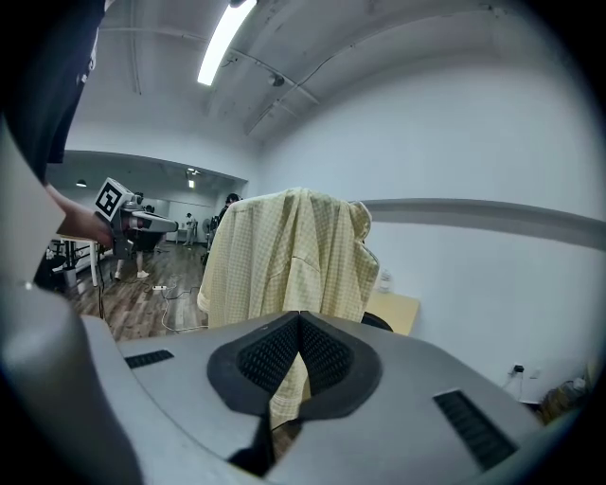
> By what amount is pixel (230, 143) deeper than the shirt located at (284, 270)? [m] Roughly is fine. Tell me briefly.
2.3 m more distance.
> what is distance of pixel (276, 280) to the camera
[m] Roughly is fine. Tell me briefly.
It's 0.2 m away.
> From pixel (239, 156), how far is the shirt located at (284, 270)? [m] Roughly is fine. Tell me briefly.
The distance is about 3.3 m.
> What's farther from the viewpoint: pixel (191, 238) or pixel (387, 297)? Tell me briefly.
Pixel (191, 238) sits farther back.
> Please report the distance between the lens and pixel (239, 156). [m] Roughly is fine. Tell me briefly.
The camera is 2.6 m from pixel (239, 156).
